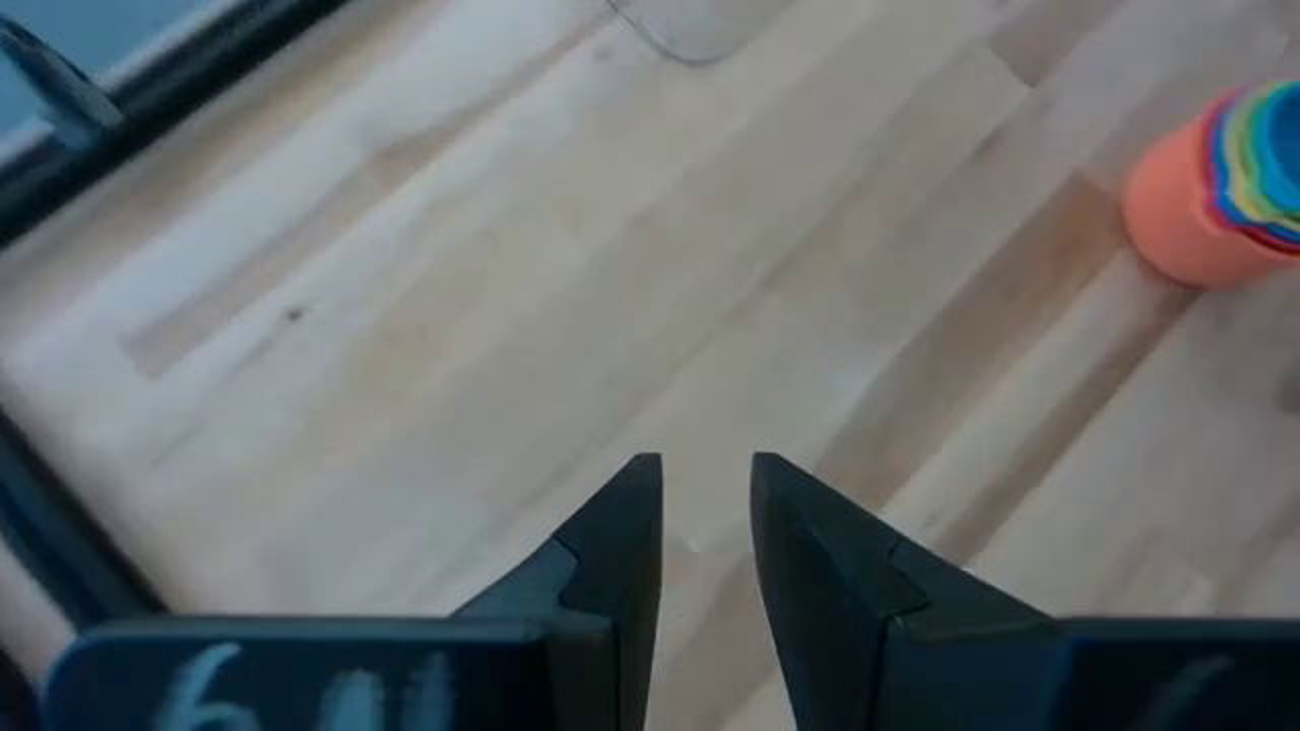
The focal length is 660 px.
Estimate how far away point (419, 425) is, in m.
0.293
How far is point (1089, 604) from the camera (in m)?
0.295
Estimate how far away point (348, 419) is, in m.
0.292
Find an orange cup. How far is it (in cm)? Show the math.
Pixel: (1203, 252)
Endpoints: (1152, 147), (1238, 285)
Size in the image = sqrt((1238 - 1152)**2 + (285 - 147)**2) = 163 px
Physical size ~ 7.6 cm
Distance = focal length * physical size / size in the image = 660 * 7.6 / 163 = 30.8 cm
